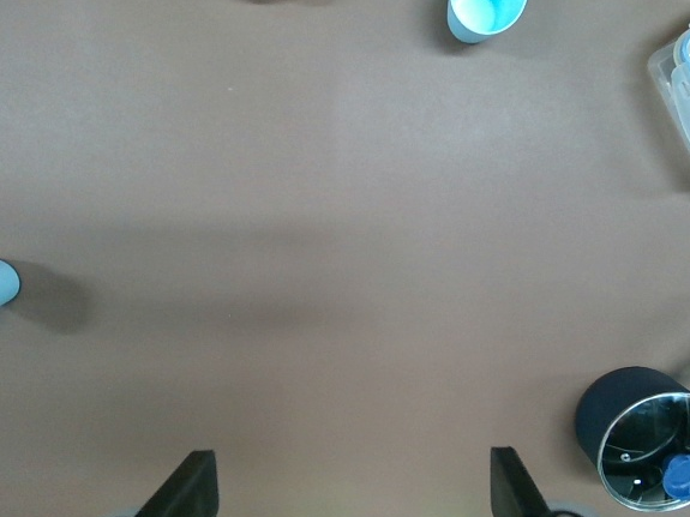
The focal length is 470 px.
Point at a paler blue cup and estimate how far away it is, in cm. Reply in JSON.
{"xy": [478, 18], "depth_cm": 52.5}
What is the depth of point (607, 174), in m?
0.579
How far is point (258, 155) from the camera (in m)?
0.562
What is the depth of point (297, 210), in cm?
58.1
